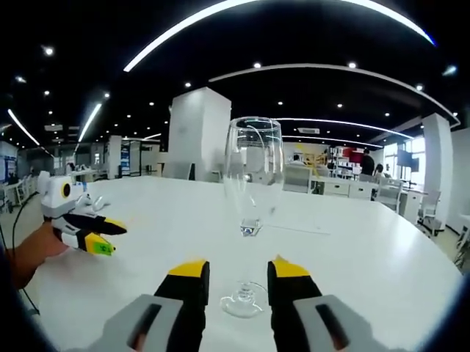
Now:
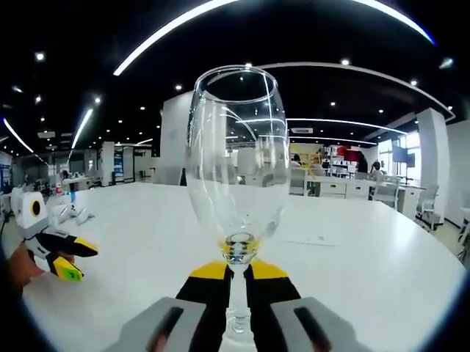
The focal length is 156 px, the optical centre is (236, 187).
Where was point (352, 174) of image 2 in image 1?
[357, 176]
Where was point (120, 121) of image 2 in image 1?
[128, 116]
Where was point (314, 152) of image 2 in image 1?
[320, 152]
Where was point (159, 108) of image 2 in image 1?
[168, 105]
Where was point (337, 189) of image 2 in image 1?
[340, 190]
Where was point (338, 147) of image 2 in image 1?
[344, 148]
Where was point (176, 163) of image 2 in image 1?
[185, 159]
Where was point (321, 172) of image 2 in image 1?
[326, 173]
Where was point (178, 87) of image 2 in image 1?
[188, 84]
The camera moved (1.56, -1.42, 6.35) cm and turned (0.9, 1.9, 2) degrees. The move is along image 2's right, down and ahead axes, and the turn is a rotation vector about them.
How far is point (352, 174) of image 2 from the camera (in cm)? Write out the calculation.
In image 1: (357, 176)
Lens distortion: too large to triangulate
Depth ≈ 399.9 cm
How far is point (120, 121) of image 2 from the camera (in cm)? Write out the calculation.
In image 1: (128, 116)
Lens distortion: too large to triangulate
Depth ≈ 384.0 cm
